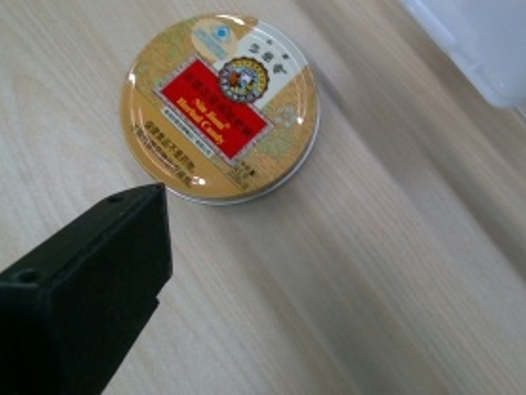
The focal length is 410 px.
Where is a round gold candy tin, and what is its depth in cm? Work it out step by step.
Location: (219, 103)
Endpoints: (122, 109), (318, 109)
Apparent span = 318 - 122 = 196 px
True span ≈ 6.8 cm
Distance = focal length * true span / apparent span = 410 * 6.8 / 196 = 14.2 cm
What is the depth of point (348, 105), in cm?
17.2
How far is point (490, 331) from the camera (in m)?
0.155
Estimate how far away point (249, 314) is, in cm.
15.3
